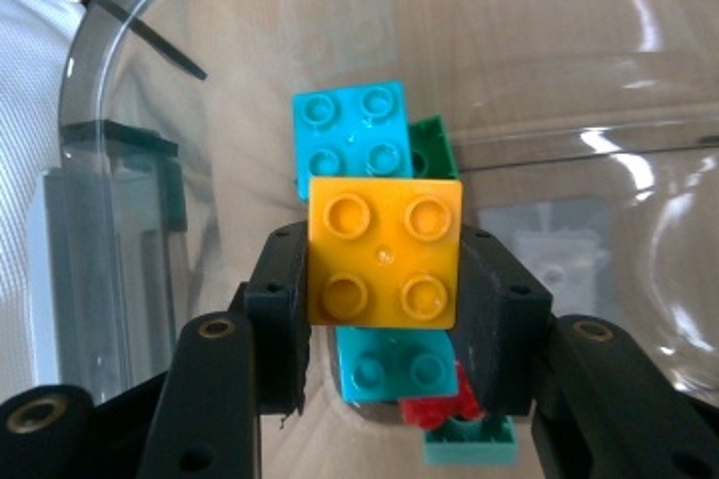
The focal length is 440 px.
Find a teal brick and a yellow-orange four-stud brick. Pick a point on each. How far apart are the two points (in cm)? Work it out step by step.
Teal brick: at (352, 128), depth ≈ 12.0 cm
Yellow-orange four-stud brick: at (384, 250), depth ≈ 9.3 cm
Offset across the image ≈ 3.3 cm
Depth offset = 12.0 − 9.3 = 2.7 cm
Straight-line distance = √(offset across the image² + depth offset²) = √(3.3² + 2.7²) = 4.3 cm
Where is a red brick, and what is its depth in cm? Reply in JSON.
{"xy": [436, 408], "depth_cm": 14.5}
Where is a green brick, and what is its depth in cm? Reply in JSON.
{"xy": [434, 150], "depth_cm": 16.5}
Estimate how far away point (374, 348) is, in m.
0.10
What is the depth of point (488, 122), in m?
0.19
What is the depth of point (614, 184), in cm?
17.9
